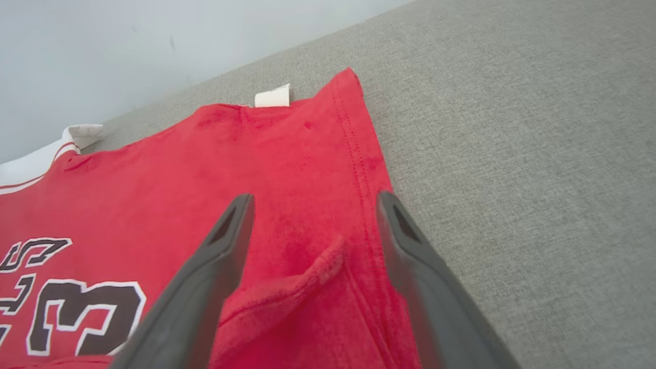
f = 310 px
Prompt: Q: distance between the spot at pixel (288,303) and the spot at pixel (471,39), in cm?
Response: They're about 23.0 centimetres apart.

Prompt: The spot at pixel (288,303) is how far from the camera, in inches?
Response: The camera is 5.1 inches from the spot at pixel (288,303).

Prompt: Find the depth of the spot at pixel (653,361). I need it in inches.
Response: It's 4.0 inches away.

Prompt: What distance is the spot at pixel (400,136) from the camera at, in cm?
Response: Estimated at 19.1 centimetres.

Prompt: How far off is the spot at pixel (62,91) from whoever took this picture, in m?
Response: 0.456 metres or so.

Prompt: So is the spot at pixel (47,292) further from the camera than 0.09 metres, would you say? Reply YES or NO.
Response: YES

